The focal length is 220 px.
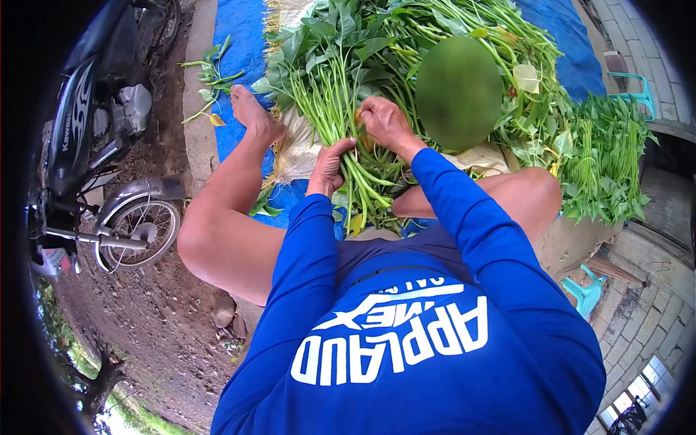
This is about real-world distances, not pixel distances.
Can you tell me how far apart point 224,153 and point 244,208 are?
0.390 meters

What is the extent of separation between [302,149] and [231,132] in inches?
10.55

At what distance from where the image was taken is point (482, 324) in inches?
7.58

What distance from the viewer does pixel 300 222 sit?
390 millimetres

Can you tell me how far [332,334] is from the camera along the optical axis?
23.9 cm

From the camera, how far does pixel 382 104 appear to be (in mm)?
398

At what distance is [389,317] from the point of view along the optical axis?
0.278 m

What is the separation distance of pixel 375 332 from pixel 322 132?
0.427 metres

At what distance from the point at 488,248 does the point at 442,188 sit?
127 millimetres

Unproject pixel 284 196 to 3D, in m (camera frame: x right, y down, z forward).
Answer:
(-0.266, -0.087, 0.671)

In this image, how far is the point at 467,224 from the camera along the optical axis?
323mm

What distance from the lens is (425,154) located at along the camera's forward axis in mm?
374

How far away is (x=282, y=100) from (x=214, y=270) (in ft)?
1.719

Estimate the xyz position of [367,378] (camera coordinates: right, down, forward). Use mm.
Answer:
(-1, 148, 178)

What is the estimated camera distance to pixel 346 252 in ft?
1.562

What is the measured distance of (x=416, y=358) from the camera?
17.7 cm

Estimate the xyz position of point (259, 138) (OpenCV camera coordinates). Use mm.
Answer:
(-282, -222, 501)

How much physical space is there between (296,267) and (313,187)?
0.620ft
